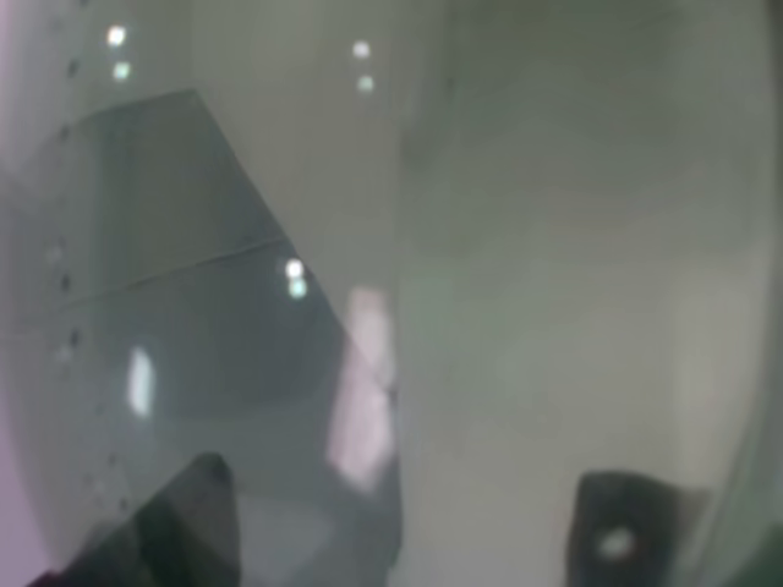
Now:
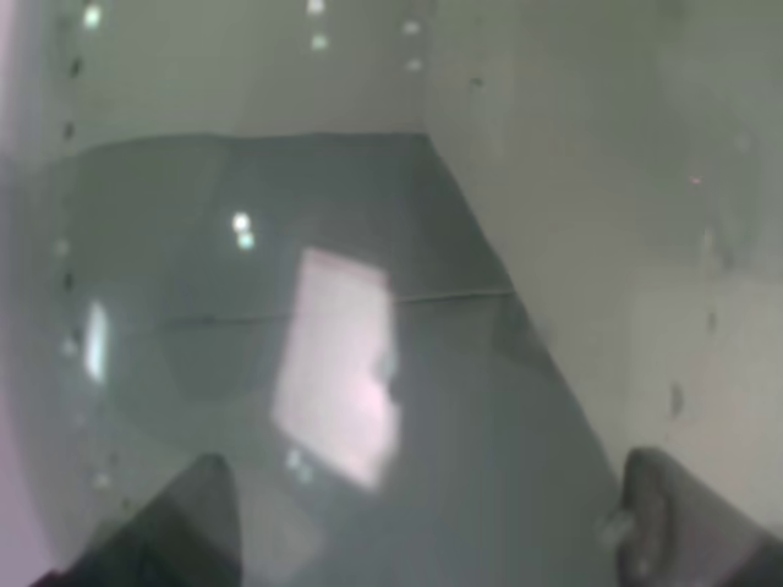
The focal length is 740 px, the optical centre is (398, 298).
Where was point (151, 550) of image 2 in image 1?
on the gripper
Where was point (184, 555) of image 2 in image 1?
on the gripper
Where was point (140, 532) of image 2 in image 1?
on the gripper
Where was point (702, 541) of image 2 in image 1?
on the gripper
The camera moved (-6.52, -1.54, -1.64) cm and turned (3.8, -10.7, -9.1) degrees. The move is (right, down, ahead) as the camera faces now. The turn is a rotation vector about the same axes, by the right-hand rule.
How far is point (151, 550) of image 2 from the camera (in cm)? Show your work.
Same point in image 1: it moves with the camera, so can't triangulate
Depth by eye ≈ 9.0 cm
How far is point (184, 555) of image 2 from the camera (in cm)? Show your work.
Same point in image 1: it moves with the camera, so can't triangulate
Depth by eye ≈ 9.6 cm
